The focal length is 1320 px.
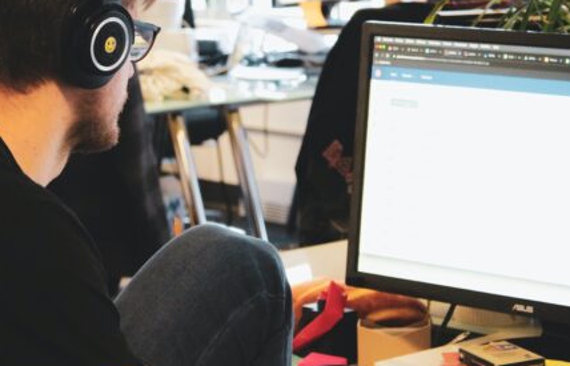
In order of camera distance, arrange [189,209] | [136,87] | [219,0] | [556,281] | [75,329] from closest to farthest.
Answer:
[75,329]
[556,281]
[136,87]
[189,209]
[219,0]

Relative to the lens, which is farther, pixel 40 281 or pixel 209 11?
pixel 209 11

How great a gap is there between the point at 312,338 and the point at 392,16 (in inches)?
58.0

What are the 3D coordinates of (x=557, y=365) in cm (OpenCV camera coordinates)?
(32, 21, 156)

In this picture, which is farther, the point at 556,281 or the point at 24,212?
the point at 556,281

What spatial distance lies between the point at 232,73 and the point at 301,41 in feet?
0.88

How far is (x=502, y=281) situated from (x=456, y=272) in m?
0.06

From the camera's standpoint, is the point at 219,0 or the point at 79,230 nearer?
the point at 79,230

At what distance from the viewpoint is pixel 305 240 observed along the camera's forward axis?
3177mm

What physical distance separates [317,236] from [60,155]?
1962 mm

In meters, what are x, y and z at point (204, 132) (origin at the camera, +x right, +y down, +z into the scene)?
(-0.28, -0.17, 4.53)

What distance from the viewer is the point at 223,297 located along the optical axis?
1.42 meters

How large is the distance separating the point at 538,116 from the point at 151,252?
1740 mm

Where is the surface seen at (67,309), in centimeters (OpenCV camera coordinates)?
(-16, 9, 100)

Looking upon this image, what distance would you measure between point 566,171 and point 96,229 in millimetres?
1788

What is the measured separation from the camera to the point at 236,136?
13.0ft

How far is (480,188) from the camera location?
5.12 ft

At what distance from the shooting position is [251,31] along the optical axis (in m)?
4.38

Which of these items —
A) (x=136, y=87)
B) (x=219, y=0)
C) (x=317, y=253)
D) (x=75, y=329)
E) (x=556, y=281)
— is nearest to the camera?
(x=75, y=329)

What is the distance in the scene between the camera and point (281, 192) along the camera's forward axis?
5539 millimetres

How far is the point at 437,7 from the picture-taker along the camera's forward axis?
1.81 metres

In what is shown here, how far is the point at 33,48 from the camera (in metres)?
1.14

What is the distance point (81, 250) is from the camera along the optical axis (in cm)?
103
